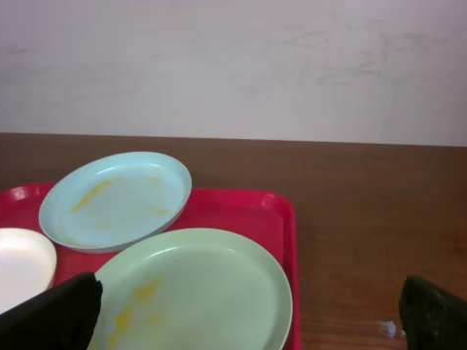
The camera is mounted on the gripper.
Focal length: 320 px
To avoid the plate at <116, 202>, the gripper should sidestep right.
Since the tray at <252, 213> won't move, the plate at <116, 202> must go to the right in the image to meet it.
